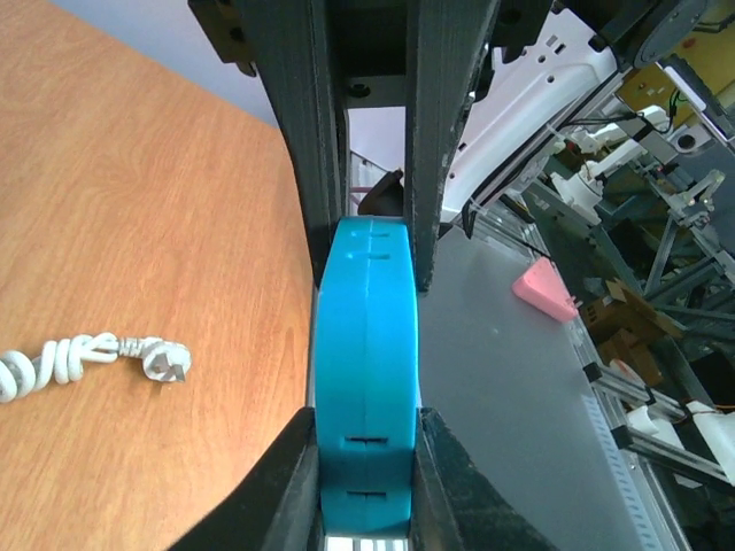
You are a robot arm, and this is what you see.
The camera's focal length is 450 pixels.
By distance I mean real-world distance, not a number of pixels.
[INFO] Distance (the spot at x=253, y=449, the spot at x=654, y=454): 0.65 m
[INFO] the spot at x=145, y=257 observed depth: 0.40 m
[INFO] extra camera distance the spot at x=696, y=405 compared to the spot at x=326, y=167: 0.71 m
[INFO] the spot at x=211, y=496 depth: 0.31 m
